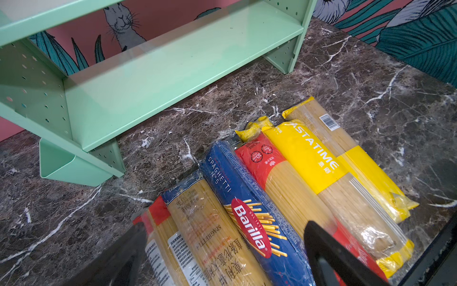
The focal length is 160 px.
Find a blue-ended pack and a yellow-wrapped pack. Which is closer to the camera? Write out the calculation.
Blue-ended pack: at (276, 242), depth ≈ 21.3 cm
Yellow-wrapped pack: at (308, 111), depth ≈ 36.8 cm
Compare the depths: 21.3 < 36.8
Closer: blue-ended pack
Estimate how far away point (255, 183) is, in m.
0.258
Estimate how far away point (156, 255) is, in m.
0.259
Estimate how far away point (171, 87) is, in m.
0.300
